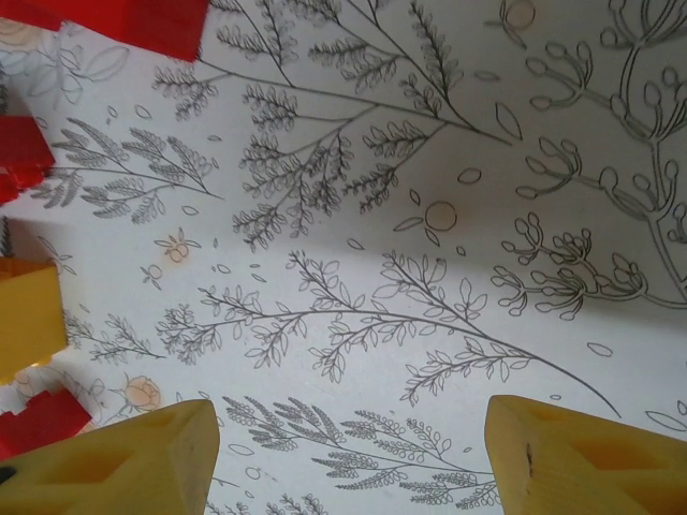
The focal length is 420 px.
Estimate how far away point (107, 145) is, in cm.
15.1
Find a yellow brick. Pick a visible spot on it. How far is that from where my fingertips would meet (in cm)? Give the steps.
Where the fingertips would meet: at (352, 416), depth ≈ 9.3 cm
Yellow brick: at (26, 317), depth ≈ 16.4 cm
Ahead = object depth − fingertip depth = 16.4 − 9.3 = 7.1 cm
Right of the fingertips ≈ -12.8 cm
Down from the fingertips ≈ -1.2 cm
Straight-line distance = √(ahead² + right² + down²) = √(7.1² + (-12.8)² + (-1.2)²) = 14.7 cm
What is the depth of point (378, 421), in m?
0.15
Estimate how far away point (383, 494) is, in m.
0.15
